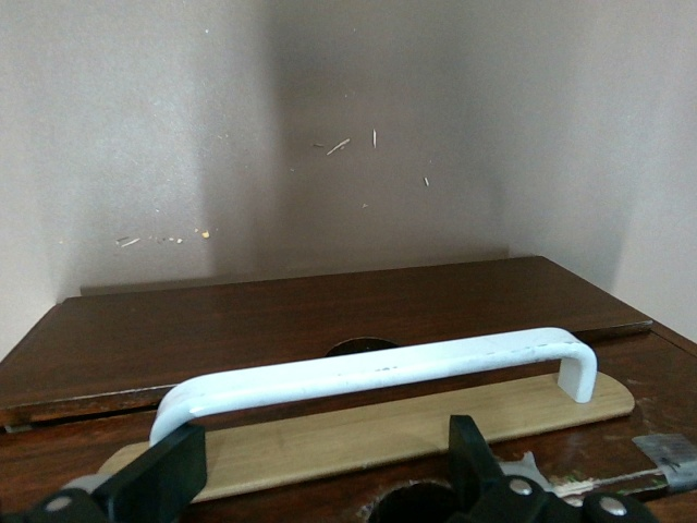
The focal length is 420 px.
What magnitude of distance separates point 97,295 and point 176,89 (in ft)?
0.447

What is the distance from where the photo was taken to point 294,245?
287 millimetres

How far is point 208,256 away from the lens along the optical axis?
0.276 m

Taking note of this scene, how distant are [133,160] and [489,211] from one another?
0.786 ft

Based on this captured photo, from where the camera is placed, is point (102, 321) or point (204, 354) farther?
point (102, 321)

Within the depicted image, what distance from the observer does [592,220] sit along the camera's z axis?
1.095ft

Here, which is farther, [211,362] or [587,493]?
[211,362]

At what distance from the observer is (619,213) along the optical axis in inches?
13.25

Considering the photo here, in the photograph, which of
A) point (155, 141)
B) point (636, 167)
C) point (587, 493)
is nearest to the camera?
point (587, 493)

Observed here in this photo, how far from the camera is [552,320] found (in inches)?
8.93

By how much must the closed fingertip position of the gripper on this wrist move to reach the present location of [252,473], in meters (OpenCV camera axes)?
(-0.024, 0.008, -0.022)

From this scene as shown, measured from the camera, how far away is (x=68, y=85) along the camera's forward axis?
225 mm

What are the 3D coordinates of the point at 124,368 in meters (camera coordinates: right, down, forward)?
(-0.102, 0.046, 0.188)

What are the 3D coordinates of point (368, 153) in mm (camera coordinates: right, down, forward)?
(11, -74, 275)

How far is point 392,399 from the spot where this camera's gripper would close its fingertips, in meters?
0.032

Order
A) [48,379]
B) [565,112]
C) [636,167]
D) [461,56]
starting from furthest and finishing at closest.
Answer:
[636,167], [565,112], [461,56], [48,379]

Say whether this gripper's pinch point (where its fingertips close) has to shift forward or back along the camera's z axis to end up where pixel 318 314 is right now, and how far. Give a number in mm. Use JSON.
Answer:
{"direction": "forward", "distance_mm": 73}

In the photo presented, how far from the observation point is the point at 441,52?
26.2 cm

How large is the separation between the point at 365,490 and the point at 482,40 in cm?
26.3

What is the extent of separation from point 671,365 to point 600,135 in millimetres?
181

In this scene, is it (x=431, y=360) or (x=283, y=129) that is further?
(x=283, y=129)

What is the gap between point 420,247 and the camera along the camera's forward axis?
0.309 m

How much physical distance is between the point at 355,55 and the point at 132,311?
0.200 meters

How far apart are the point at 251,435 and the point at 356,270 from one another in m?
0.163

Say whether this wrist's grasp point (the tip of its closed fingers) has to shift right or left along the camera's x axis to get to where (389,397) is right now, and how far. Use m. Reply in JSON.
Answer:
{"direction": "right", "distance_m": 0.026}

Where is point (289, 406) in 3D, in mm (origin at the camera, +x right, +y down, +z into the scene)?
(-26, 57, 172)

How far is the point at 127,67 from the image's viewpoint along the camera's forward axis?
8.98 inches
